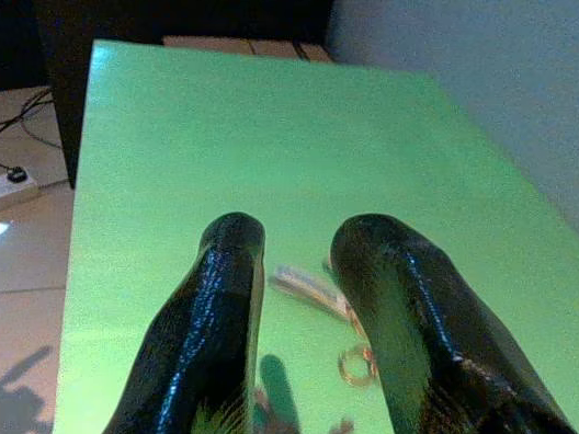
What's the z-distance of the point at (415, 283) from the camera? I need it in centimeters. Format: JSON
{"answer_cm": 7.1}
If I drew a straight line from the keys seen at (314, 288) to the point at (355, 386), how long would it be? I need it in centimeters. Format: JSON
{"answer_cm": 6.6}
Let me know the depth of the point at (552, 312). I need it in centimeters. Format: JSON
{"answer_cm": 34.4}
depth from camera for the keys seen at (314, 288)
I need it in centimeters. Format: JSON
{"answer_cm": 30.0}
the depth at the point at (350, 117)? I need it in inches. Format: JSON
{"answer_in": 19.5}
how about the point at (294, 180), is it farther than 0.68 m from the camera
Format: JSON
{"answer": false}
